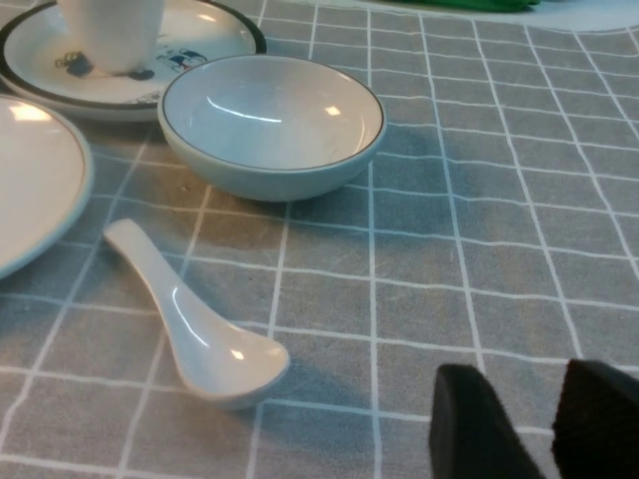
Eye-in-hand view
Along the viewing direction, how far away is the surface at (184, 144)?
~30.6 centimetres
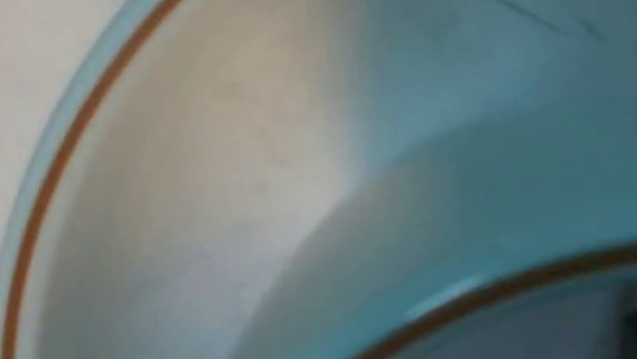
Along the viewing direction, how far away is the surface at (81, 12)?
~12.5 centimetres
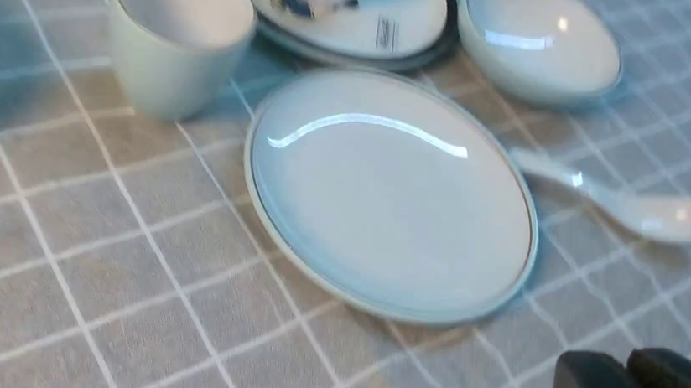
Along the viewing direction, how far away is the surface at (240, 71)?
~48.9 centimetres
